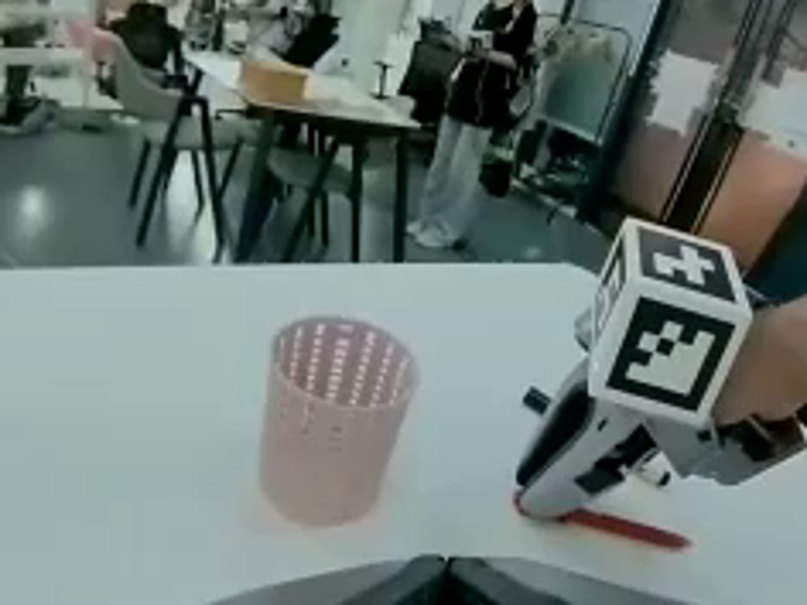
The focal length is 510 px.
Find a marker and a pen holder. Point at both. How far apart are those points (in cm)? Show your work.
Marker: at (641, 531), depth ≈ 35.4 cm
Pen holder: at (340, 422), depth ≈ 25.3 cm
Gap in the image plane ≈ 22.8 cm
Depth gap = 35.4 - 25.3 = 10.1 cm
Total distance = sqrt(gap in the image plane^2 + depth gap^2) = sqrt(22.8^2 + 10.1^2) = 24.9 cm
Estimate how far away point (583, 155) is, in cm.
419.6
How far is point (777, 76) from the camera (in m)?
2.953
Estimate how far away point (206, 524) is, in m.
0.271
